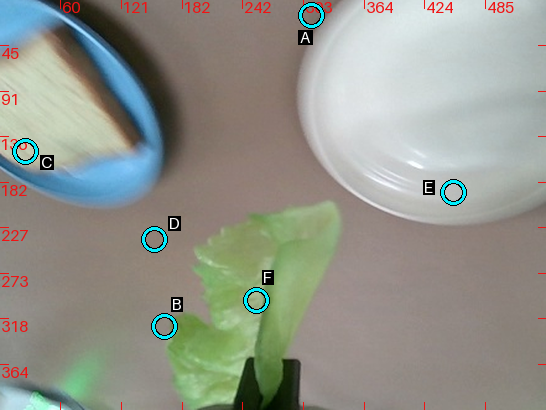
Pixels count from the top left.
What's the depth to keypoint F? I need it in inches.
approximately 6.0 inches
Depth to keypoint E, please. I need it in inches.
approximately 14.6 inches
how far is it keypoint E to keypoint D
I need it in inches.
approximately 12.6 inches
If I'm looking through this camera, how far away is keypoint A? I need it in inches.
approximately 12.6 inches
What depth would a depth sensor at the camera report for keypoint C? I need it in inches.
approximately 17.5 inches
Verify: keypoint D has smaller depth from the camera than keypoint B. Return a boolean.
true
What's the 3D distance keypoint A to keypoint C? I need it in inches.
approximately 11.3 inches
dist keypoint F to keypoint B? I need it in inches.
approximately 21.4 inches
